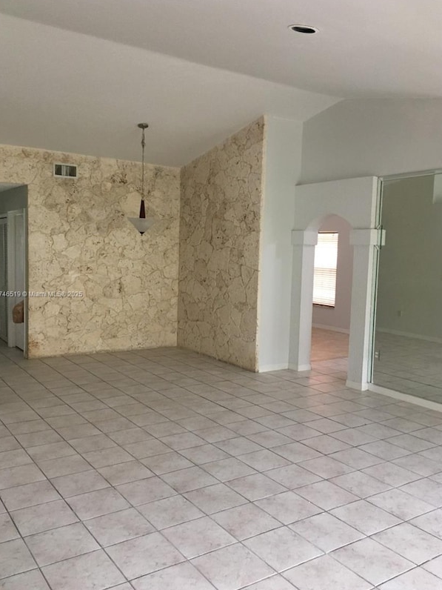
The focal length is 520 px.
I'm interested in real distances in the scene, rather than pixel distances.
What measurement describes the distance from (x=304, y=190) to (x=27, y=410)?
419 centimetres

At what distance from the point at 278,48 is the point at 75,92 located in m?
2.32

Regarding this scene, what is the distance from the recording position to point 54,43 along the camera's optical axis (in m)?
4.54

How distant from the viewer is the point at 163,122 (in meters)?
6.42

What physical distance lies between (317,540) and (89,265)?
18.3 feet

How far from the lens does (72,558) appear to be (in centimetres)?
271

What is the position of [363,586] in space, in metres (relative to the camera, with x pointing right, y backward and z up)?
(0.70, -2.53, -1.43)

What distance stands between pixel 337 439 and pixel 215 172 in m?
4.27

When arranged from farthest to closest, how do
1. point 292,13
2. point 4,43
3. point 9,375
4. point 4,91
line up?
point 9,375 → point 4,91 → point 4,43 → point 292,13

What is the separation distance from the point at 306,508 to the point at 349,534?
13.7 inches

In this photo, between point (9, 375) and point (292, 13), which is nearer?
point (292, 13)

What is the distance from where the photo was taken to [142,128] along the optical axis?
6.53 m

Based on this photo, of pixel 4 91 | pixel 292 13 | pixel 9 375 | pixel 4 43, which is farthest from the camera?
pixel 9 375

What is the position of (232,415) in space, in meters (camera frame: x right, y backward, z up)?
(0.12, -5.09, -1.18)

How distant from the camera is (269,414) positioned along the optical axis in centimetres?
514

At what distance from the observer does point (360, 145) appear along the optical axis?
604cm

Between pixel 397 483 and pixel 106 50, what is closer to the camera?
pixel 397 483

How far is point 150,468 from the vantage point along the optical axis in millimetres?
3835

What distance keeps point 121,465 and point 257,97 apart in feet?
13.8

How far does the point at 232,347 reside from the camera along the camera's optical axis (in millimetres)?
7133

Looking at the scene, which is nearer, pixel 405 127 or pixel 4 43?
pixel 4 43

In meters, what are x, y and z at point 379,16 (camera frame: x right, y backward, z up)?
(1.02, -3.32, 1.78)

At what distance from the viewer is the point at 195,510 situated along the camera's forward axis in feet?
10.6
